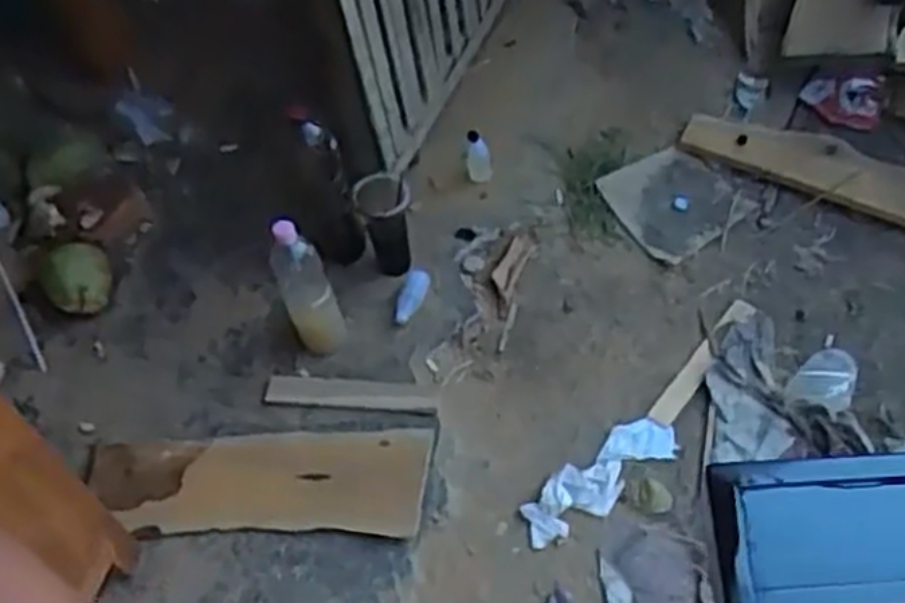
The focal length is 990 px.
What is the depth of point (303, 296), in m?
1.531
